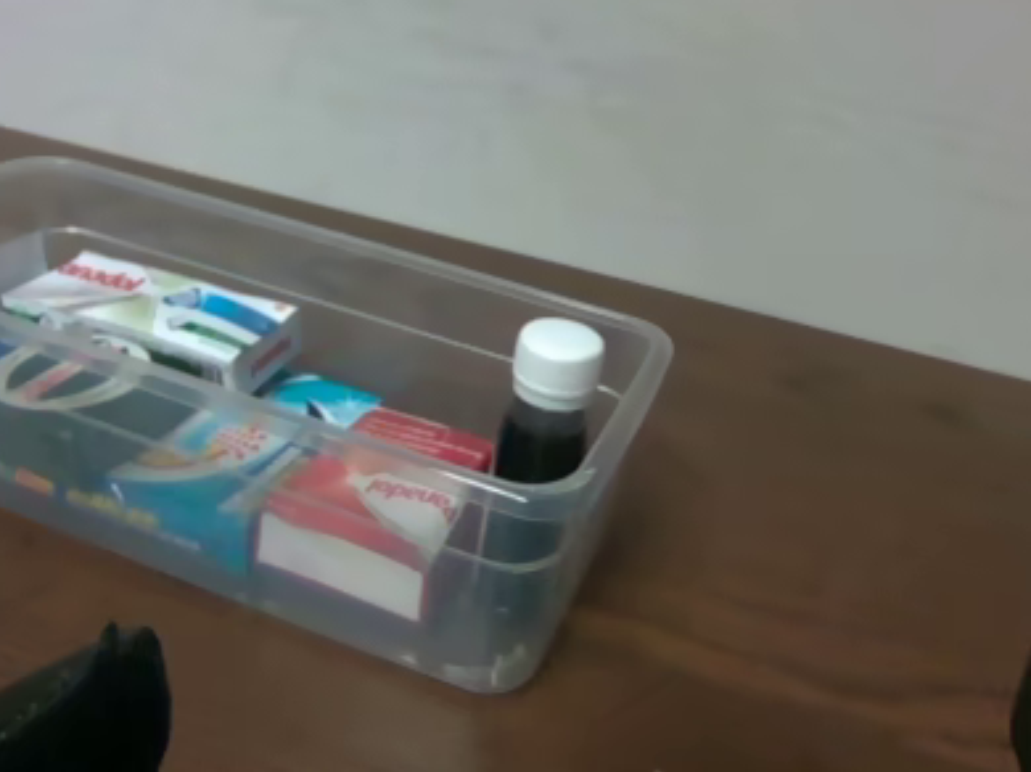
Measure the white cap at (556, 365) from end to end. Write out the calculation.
True span: about 3.1 cm
Endpoints: (548, 409), (566, 320)
Apparent span = sqrt((566 - 548)^2 + (409 - 320)^2) = 91 px
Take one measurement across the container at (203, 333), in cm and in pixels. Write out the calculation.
True span: about 15.9 cm
Endpoints: (122, 552), (249, 210)
Apparent span = sqrt((249 - 122)^2 + (552 - 210)^2) = 365 px
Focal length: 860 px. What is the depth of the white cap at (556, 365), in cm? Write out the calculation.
Depth = focal length * true span / apparent span = 860 * 3.1 / 91 = 29.3 cm
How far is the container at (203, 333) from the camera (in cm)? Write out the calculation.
Depth = focal length * true span / apparent span = 860 * 15.9 / 365 = 37.5 cm
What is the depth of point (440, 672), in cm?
29.8
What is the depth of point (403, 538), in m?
0.269
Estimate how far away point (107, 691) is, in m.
0.084
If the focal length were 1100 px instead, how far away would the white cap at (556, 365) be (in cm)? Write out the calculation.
Depth = focal length * true span / apparent span = 1100 * 3.1 / 91 = 37.5 cm
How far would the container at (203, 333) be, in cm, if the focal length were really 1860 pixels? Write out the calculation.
Depth = focal length * true span / apparent span = 1860 * 15.9 / 365 = 81.0 cm
